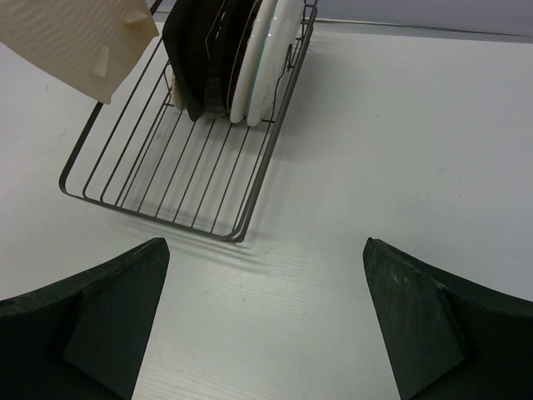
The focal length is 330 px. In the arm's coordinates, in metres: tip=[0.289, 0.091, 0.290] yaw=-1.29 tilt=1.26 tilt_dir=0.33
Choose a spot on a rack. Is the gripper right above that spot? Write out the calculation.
Rack: pixel (166, 179)
Going straight down, the gripper lands at: (303, 304)
Gap right in the picture ≈ -0.205 m
Gap up in the picture ≈ 0.188 m
Picture right, in the arm's axes = (cos(yaw), sin(yaw)) = (cos(-1.29), sin(-1.29)) = (0.277, -0.961)
Picture up, in the arm's axes = (-sin(yaw), cos(yaw)) = (0.961, 0.277)
Move = gap right × picture right + gap up × picture up = -0.205 × (0.277, -0.961) + 0.188 × (0.961, 0.277) = (0.124, 0.249) m
Goal = tip + move = (0.289, 0.091) + (0.124, 0.249) = (0.413, 0.340) m
Length of the move = √(0.124² + 0.249²) = 0.278 m
Lined up (within 0.02 m)? 0.278 ≥ 0.02, so no
